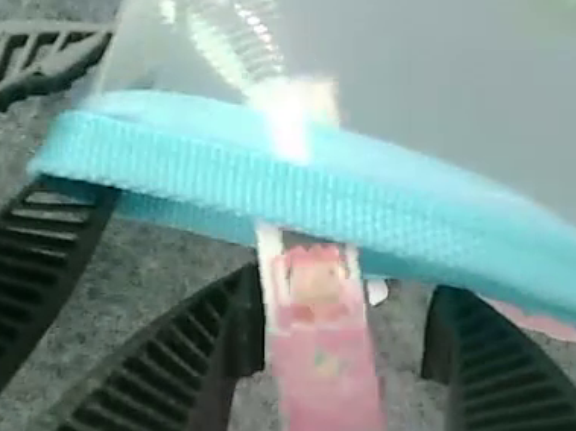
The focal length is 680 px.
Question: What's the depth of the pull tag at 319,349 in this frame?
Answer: 110 millimeters

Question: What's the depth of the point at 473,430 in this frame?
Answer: 91 millimeters

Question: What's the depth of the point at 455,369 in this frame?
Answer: 104 millimeters

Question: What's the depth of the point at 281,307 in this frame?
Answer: 107 millimeters

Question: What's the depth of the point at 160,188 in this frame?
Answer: 111 millimeters

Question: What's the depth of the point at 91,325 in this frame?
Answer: 243 millimeters

